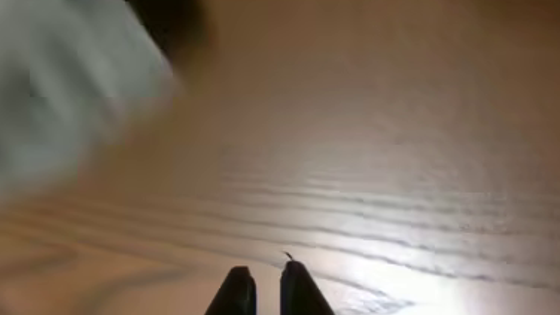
The point at (530, 69) and the point at (325, 188): which of them is farther from the lens? Use a full sentence. Of the point at (530, 69) and the point at (325, 188), the one sitting further away is the point at (325, 188).
If I'm looking through this camera, how far away is the point at (486, 70), in centimeters? Use a full sentence. The point at (486, 70) has a depth from the camera of 17.6 cm.
which is deeper the point at (222, 23) or the point at (127, 193)
Use a full sentence. Between the point at (127, 193) and the point at (222, 23), the one that lies farther from the camera is the point at (127, 193).
Of the point at (331, 226) and the point at (383, 12), which has the smaller depth? Use a full sentence. For the point at (331, 226) versus the point at (383, 12), closer to the camera is the point at (383, 12).
